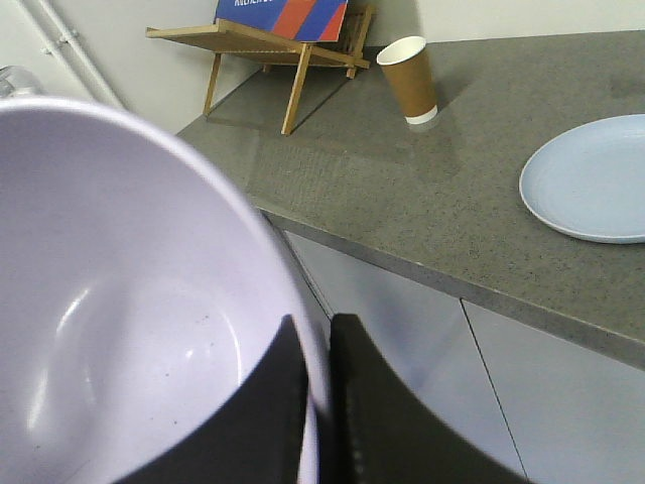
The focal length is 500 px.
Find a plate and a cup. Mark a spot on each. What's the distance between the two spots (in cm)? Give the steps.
Plate: at (583, 180), depth ≈ 62.8 cm
Cup: at (404, 61), depth ≈ 82.1 cm
Offset across the image ≈ 29.3 cm
Depth offset = 82.1 - 62.8 = 19.3 cm
Distance = sqrt(offset across the image^2 + depth offset^2) = sqrt(29.3^2 + 19.3^2) = 35.1 cm
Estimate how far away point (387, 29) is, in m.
1.232
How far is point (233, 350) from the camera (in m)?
0.163
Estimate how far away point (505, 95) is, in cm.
86.2
